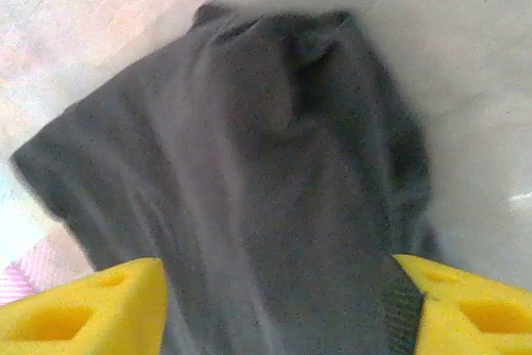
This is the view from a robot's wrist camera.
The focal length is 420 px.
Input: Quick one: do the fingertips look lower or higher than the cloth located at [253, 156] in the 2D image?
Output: In the 2D image, the fingertips appear lower than the cloth located at [253, 156].
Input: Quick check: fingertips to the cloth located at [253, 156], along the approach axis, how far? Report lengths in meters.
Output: Depth-wise, along the approach, the cloth located at [253, 156] lies in front of the fingers by 0.055 m.
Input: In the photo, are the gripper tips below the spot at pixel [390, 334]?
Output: No.
